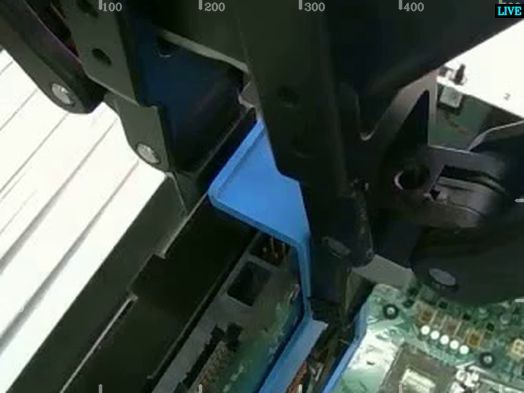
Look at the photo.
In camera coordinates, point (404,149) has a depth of 104 mm.
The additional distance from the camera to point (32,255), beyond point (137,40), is 402 mm.
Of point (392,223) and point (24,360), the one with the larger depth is point (24,360).
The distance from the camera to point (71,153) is 538 mm.
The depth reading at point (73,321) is 281 mm.
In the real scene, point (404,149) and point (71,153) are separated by 471 mm, point to point.
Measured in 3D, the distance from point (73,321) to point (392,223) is 207 mm.
